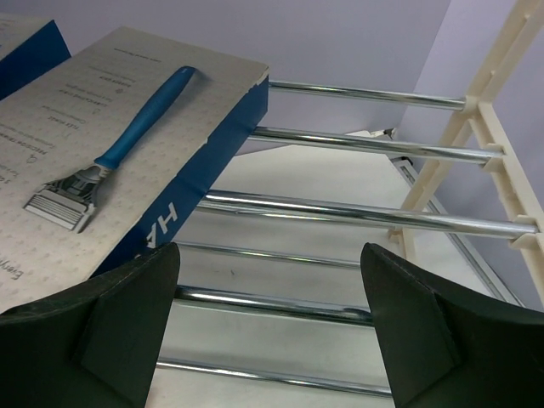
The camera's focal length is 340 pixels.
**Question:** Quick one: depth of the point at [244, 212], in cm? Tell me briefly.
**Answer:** 40.2 cm or so.

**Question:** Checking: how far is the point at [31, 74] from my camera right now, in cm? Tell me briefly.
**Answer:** Roughly 22.2 cm.

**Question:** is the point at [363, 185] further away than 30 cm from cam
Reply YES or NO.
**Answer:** YES

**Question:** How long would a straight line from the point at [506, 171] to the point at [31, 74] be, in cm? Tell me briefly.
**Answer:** 31.6 cm

